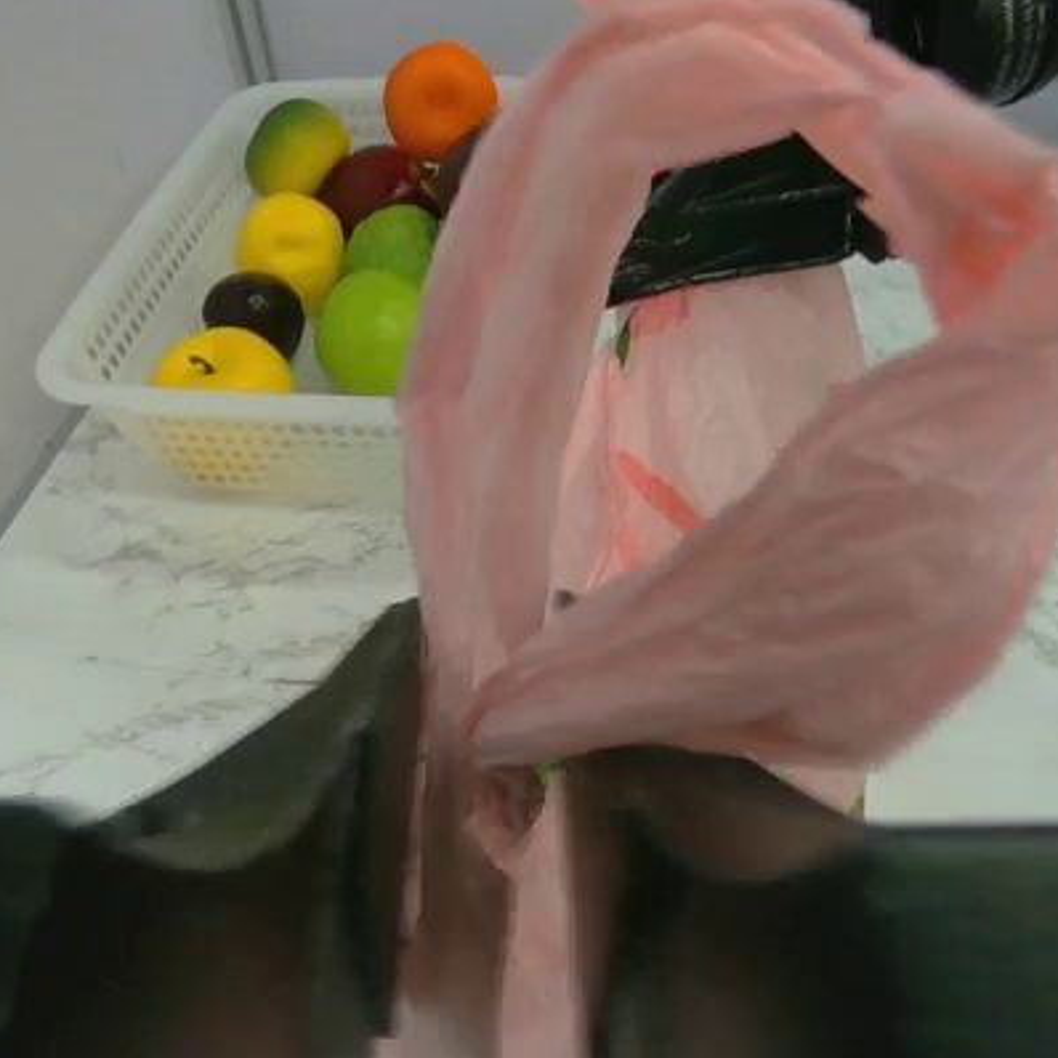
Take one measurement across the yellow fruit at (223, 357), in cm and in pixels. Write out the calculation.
Real span ≈ 6.4 cm
Opposite edges: (167, 355), (286, 361)
Span in the image = √((286 - 167)² + (361 - 355)²) = 119 px
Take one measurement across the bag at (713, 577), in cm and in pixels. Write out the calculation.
Real span ≈ 5.9 cm
Opposite edges: (406, 518), (1009, 635)
Span in the image = √((1009 - 406)² + (635 - 518)²) = 614 px
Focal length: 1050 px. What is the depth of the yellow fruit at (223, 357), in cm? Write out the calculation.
Distance from the camera = focal length · real span / span in the image = 1050 · 6.4 / 119 = 56.5 cm
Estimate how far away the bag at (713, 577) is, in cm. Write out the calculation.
Distance from the camera = focal length · real span / span in the image = 1050 · 5.9 / 614 = 10.1 cm
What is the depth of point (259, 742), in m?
0.094
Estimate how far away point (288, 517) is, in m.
0.581
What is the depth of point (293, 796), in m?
0.080
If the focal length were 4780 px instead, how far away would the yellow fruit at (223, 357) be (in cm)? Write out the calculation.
Distance from the camera = focal length · real span / span in the image = 4780 · 6.4 / 119 = 257.1 cm
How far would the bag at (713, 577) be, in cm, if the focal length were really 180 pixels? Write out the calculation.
Distance from the camera = focal length · real span / span in the image = 180 · 5.9 / 614 = 1.7 cm
